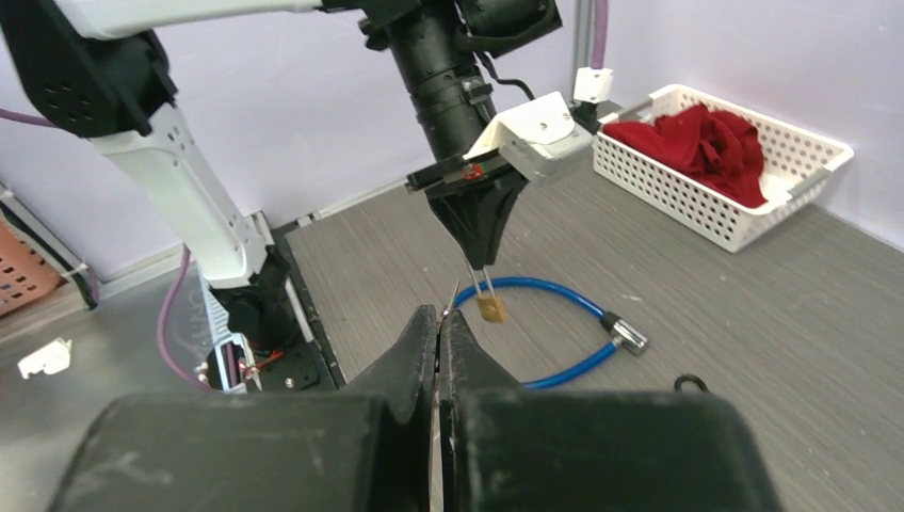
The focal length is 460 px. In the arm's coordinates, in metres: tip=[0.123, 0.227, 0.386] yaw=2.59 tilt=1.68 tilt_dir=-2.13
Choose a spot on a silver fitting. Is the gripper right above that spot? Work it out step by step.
Silver fitting: at (629, 338)
Going straight down, the gripper lands: below the image
Offset right in the image: about 0.168 m
Offset up in the image: about 0.229 m
Image right, in the arm's axes = (cos(yaw), sin(yaw)) = (cos(2.59), sin(2.59)) = (-0.852, 0.524)
Image up, in the arm's axes = (-sin(yaw), cos(yaw)) = (-0.524, -0.852)
Move = offset right * image right + offset up * image up = 0.168 * (-0.852, 0.524) + 0.229 * (-0.524, -0.852) = (-0.263, -0.107) m
Target = tip + move = (0.123, 0.227) + (-0.263, -0.107) = (-0.140, 0.120) m
Length of the move = sqrt((-0.263)^2 + (-0.107)^2) = 0.284 m
Lined up (within 0.02 m)? 0.284 >= 0.02, so no
